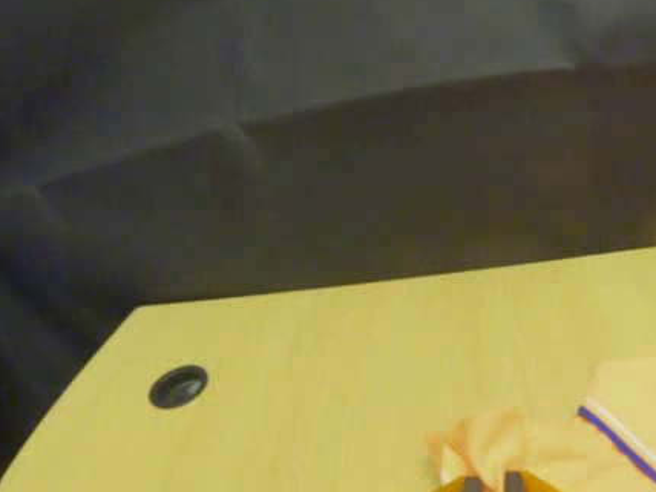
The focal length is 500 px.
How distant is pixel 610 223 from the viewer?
15.37 inches

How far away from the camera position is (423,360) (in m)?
0.326

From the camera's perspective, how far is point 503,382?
282 mm

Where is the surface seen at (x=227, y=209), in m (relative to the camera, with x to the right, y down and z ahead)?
(-0.105, -0.042, 0.498)

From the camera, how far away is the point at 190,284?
552 mm

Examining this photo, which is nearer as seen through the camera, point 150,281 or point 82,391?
point 82,391

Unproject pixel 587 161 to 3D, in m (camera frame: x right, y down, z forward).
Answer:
(0.221, -0.087, 0.376)

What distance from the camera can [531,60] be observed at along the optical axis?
0.359 meters

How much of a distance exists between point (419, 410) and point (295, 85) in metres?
0.329

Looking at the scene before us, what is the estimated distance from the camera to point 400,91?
1.320 feet

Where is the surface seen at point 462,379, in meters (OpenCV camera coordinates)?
(0.083, 0.098, 0.297)

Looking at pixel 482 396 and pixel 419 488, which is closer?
pixel 419 488

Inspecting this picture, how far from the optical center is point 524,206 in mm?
408

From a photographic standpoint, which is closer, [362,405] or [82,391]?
[362,405]

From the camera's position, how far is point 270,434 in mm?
298

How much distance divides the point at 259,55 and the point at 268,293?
0.270 m

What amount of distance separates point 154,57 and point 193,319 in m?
0.309

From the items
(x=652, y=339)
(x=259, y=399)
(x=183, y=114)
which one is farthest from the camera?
(x=183, y=114)

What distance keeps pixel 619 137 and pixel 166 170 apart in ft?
1.475

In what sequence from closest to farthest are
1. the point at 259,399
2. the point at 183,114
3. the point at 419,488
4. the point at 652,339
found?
the point at 419,488, the point at 652,339, the point at 259,399, the point at 183,114

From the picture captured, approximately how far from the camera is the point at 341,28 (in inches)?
15.86

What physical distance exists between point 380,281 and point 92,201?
0.371 metres

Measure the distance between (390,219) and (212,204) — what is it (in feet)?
0.617
